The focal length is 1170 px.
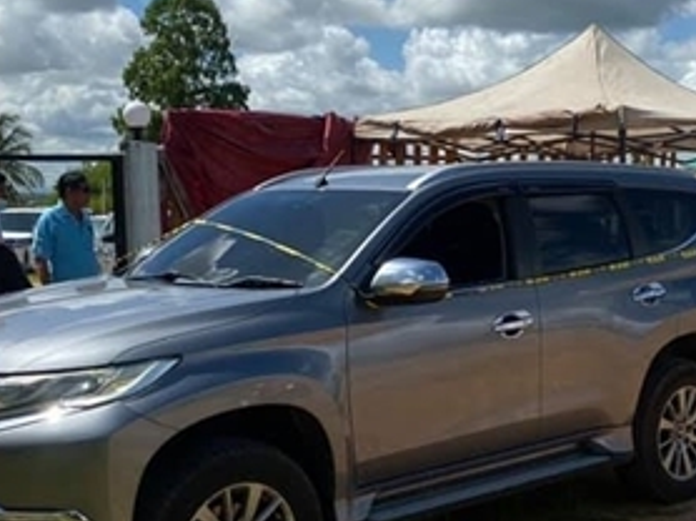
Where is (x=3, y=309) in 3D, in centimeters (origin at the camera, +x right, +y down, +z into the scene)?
(-136, 20, 483)

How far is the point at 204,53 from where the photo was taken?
4246 centimetres

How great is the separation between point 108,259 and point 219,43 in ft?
104

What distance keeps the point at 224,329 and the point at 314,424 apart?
1.72ft

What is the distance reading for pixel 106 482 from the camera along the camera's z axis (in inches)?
154

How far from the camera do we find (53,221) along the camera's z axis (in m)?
7.62

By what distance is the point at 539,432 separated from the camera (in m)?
5.34

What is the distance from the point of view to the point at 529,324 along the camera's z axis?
5.24 metres

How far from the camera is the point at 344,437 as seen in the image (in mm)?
4549

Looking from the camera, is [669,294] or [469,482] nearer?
[469,482]

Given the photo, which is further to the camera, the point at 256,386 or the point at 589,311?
the point at 589,311

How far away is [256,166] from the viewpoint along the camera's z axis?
10.6 meters

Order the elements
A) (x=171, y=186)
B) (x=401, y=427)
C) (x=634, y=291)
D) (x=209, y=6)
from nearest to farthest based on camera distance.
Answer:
1. (x=401, y=427)
2. (x=634, y=291)
3. (x=171, y=186)
4. (x=209, y=6)

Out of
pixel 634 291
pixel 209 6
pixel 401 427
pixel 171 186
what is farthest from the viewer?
pixel 209 6

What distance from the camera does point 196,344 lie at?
13.9 feet

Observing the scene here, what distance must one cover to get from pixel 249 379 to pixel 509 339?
4.57ft

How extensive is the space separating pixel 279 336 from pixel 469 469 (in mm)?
1171

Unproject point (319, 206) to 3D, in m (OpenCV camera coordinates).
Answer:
(-0.13, -0.24, 5.41)

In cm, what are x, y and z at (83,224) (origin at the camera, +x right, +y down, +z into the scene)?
(-167, -22, 774)

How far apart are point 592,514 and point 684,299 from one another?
1225 mm

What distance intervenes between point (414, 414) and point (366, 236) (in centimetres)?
78

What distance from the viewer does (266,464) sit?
14.0 ft

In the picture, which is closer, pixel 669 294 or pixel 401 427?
pixel 401 427
